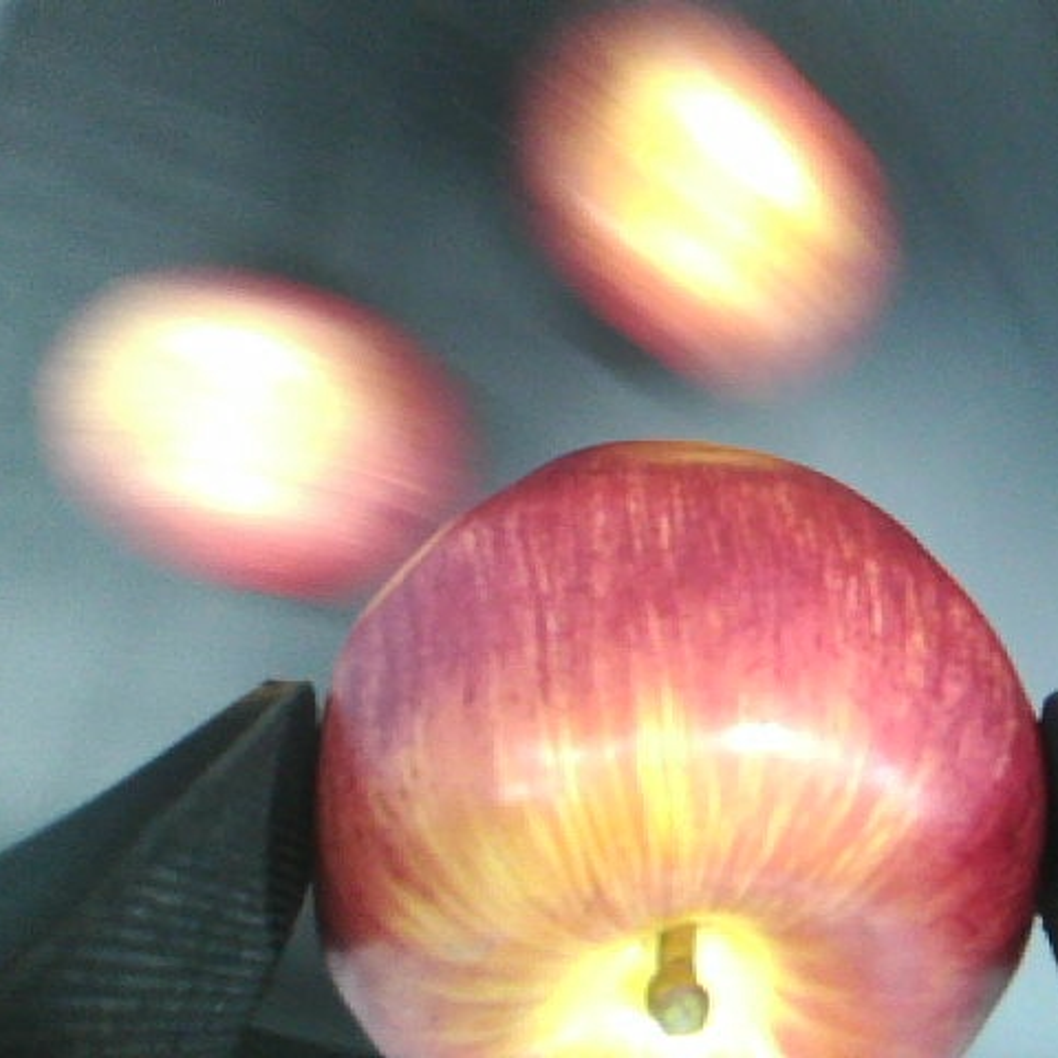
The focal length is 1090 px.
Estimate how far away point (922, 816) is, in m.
0.103
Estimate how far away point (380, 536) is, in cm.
26.6
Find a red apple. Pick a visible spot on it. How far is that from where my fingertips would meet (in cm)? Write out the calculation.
Where the fingertips would meet: at (695, 766), depth ≈ 12.0 cm
Red apple: at (682, 770), depth ≈ 9.8 cm
Forward = object depth − fingertip depth = 9.8 − 12.0 = -2.2 cm
Right of the fingertips ≈ -0.1 cm
Down from the fingertips ≈ -0.5 cm
Straight-line distance = √(forward² + right² + down²) = √((-2.2)² + (-0.1)² + (-0.5)²) = 2.3 cm
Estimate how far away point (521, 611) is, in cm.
10.1
